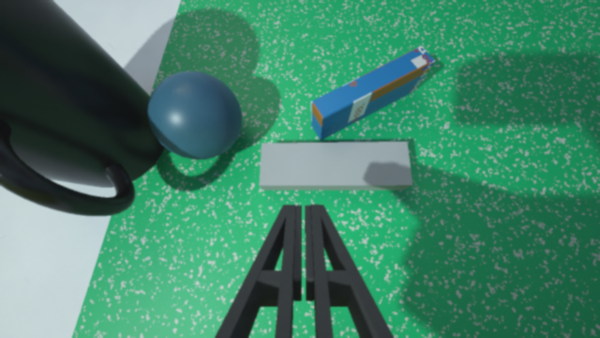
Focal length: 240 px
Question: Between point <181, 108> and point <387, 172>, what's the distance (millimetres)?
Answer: 129

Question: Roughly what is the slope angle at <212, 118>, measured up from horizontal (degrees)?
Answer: 50

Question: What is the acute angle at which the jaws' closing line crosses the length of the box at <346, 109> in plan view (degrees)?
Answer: 28

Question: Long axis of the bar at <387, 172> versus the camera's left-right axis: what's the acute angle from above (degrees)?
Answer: 1

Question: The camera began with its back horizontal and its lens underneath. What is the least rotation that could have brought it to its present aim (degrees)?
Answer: 17

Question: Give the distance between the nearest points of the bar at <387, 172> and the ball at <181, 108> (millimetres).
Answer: 17

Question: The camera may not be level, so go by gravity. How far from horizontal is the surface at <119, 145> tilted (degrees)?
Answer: 87

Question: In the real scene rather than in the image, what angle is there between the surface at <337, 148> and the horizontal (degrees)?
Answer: 0

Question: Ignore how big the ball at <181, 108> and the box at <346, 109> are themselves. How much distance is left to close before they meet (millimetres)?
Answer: 47

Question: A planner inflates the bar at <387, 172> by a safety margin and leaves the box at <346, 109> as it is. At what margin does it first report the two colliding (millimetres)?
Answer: 8

